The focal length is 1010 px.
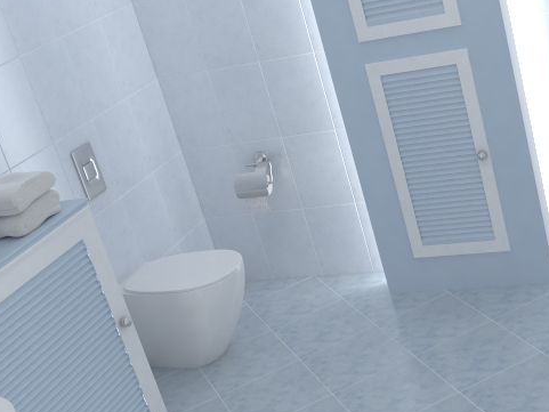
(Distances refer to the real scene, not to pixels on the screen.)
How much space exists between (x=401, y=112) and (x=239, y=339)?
116 centimetres

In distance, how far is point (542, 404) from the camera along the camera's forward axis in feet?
10.2

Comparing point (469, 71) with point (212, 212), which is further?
point (212, 212)

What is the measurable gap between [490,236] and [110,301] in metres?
1.46

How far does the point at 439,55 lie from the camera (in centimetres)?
363

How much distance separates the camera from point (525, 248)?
3818mm

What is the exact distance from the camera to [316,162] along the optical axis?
4.28m

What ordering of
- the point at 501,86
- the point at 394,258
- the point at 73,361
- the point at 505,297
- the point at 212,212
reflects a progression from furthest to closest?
the point at 212,212, the point at 394,258, the point at 505,297, the point at 501,86, the point at 73,361

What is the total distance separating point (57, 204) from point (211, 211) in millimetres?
1439

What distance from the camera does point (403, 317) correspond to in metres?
3.93

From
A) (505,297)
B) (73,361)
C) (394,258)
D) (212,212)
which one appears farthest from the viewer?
(212,212)

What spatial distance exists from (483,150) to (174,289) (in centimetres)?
127

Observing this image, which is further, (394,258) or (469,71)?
(394,258)

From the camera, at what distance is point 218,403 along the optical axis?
3732mm

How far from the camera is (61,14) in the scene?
3.93m

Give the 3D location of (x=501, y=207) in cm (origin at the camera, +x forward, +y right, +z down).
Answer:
(379, 86, 0)

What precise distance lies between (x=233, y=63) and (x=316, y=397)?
148 centimetres

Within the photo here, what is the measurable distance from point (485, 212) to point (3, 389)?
187 cm

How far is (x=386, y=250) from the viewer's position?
4.08 metres

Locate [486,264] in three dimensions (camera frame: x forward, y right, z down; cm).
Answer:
(392, 83, 23)

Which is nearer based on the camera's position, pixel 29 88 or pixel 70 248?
pixel 70 248

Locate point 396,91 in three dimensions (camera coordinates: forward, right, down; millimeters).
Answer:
(3765, 456, -426)

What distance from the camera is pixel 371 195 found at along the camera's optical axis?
13.1 feet
